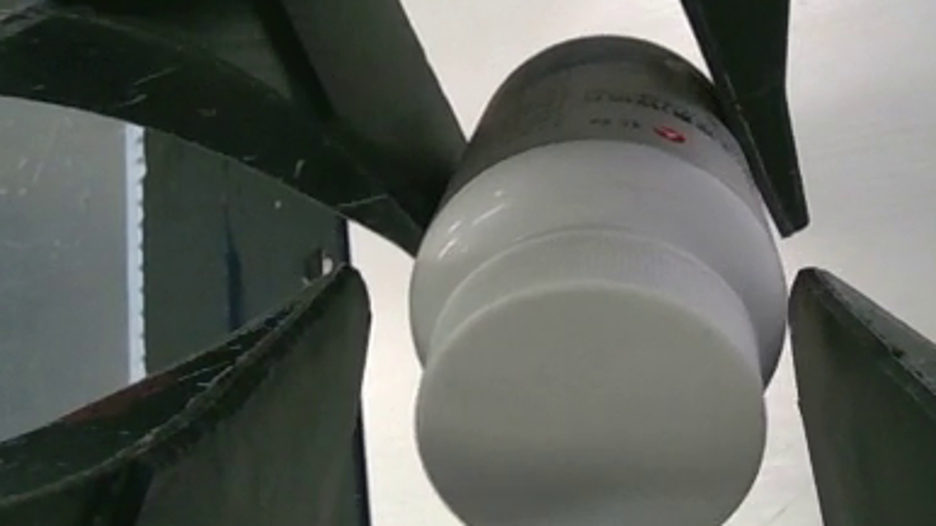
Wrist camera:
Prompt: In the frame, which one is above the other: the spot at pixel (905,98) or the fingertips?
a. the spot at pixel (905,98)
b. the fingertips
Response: a

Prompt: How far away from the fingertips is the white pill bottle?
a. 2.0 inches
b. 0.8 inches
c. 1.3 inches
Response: a

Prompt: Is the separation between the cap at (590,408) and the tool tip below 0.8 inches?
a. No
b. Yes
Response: a

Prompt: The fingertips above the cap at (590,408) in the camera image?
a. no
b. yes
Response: b

